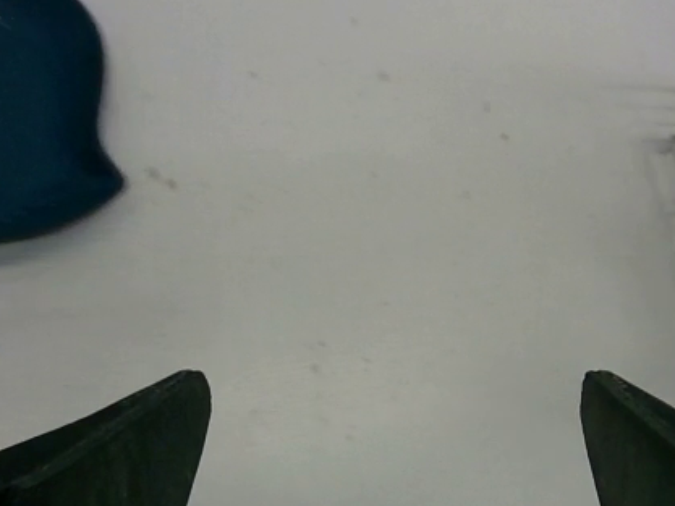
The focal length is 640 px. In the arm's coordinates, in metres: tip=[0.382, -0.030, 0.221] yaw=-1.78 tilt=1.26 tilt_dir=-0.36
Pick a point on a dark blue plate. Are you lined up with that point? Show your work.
Dark blue plate: at (0, 162)
Spot straight below the gripper: (228, 469)
Gap right in the image ≈ -0.125 m
Gap up in the image ≈ 0.132 m
Image right, in the arm's axes = (cos(yaw), sin(yaw)) = (cos(-1.78), sin(-1.78)) = (-0.208, -0.978)
Image up, in the arm's axes = (-sin(yaw), cos(yaw)) = (0.978, -0.208)
Move = gap right · image right + gap up · image up = -0.125 · (-0.208, -0.978) + 0.132 · (0.978, -0.208) = (0.155, 0.095) m
New position = tip + move = (0.382, -0.030) + (0.155, 0.095) = (0.537, 0.065) m
Length of the move = √(0.155² + 0.095²) = 0.182 m
Lined up (within 0.02 m)? 0.182 ≥ 0.02, so no
